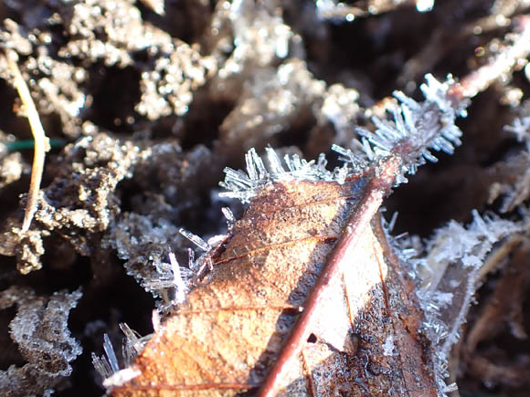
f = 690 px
How long is the dry grass stem at pixel x=37, y=139 at its longest point?
Answer:
about 2.0 centimeters
Depth to the brown leaf at pixel x=242, y=339, please.
Answer:
about 6.2 centimeters
please estimate depth for the dry grass stem at pixel x=37, y=139
Answer:
about 7.7 centimeters
